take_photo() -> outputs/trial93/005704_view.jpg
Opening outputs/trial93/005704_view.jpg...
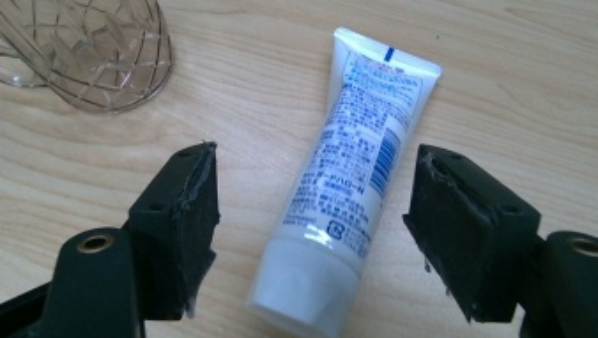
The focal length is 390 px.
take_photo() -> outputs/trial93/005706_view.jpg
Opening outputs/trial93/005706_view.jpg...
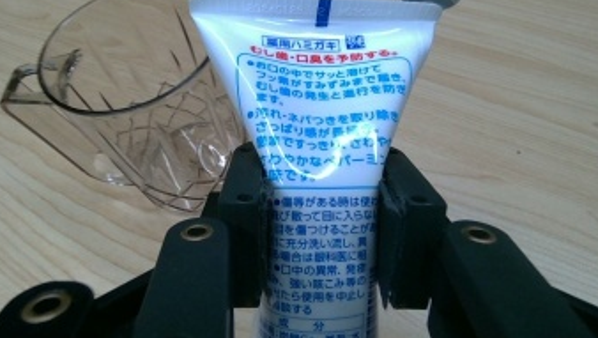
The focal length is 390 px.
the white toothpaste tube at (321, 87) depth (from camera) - 87 mm
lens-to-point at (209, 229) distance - 73 mm
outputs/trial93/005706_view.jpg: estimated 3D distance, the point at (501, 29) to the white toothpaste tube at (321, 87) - 255 mm
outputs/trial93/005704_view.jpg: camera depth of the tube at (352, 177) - 151 mm
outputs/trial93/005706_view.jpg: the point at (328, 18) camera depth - 90 mm
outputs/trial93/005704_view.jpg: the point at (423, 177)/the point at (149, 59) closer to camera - The point at (423, 177)
